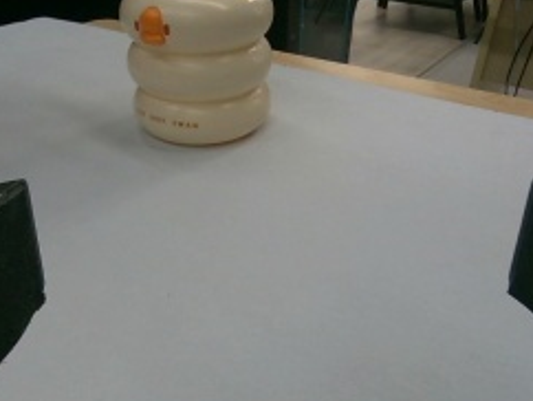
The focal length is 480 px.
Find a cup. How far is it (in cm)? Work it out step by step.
Position in the image: (199, 49)
Edges: (128, 60), (269, 60)
Apparent span = 269 − 128 = 141 px
Real span ≈ 9.6 cm
Distance from the camera = focal length × real span / apparent span = 480 × 9.6 / 141 = 32.7 cm
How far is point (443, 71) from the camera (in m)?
2.599
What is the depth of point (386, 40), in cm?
312.1
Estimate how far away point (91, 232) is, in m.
0.263
